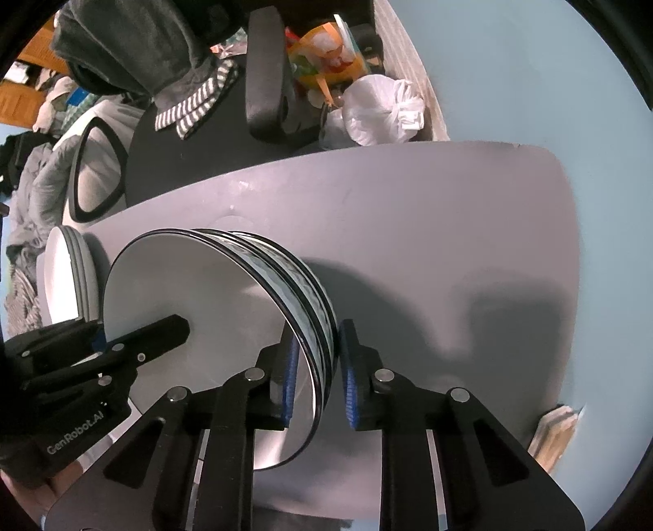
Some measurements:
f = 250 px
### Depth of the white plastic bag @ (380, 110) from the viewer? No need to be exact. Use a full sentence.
The distance between the camera and the white plastic bag @ (380, 110) comes out to 0.42 meters.

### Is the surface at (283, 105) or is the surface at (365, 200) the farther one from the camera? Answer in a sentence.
Between the surface at (283, 105) and the surface at (365, 200), the greater distance from the camera belongs to the surface at (283, 105).

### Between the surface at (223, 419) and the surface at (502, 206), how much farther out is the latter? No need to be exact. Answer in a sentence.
The range offset of the surface at (502, 206) beyond the surface at (223, 419) is 0.08 meters.

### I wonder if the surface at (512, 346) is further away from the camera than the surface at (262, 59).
nope

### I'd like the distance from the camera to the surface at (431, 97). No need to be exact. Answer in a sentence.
In camera coordinates, the surface at (431, 97) has a depth of 0.37 meters.

